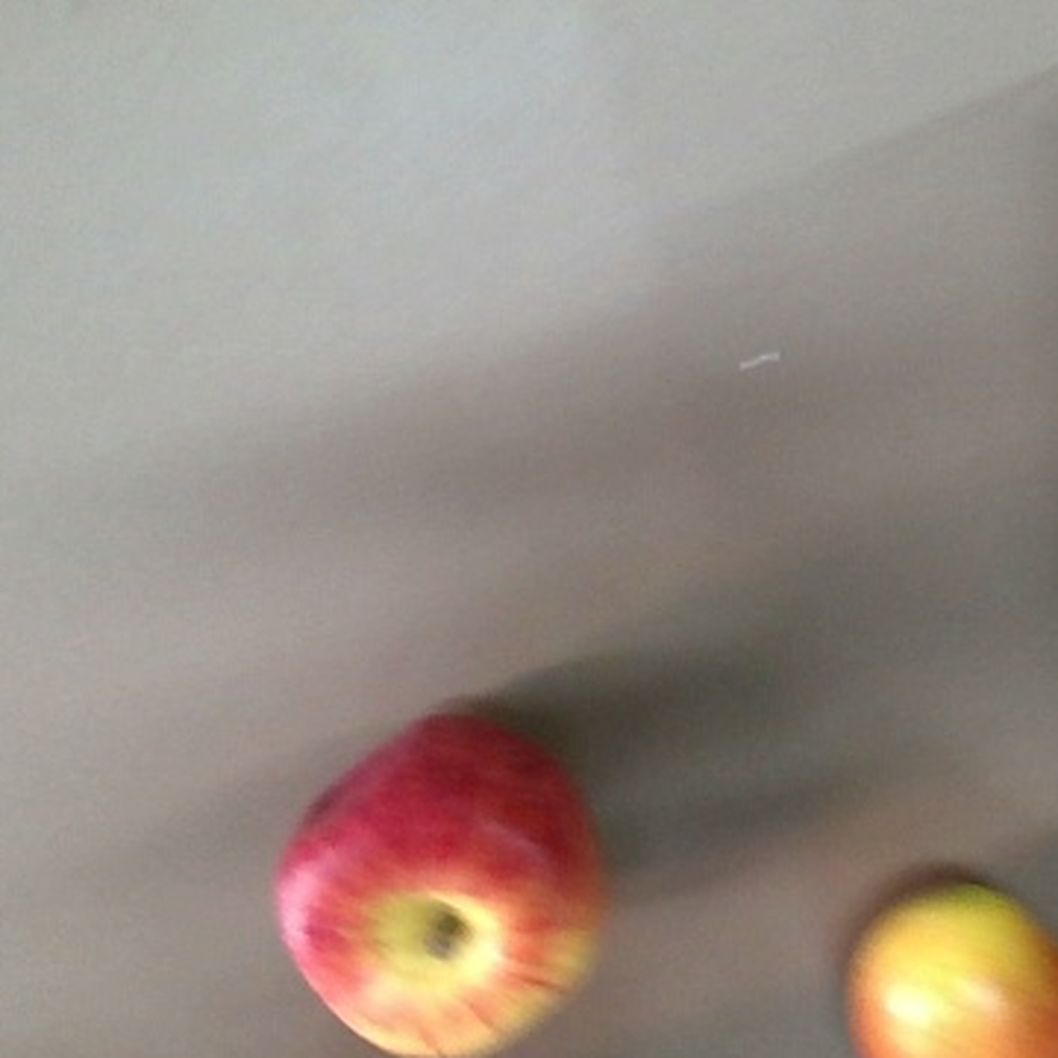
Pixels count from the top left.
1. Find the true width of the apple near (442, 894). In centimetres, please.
7.3 centimetres
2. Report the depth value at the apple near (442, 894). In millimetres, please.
236 millimetres
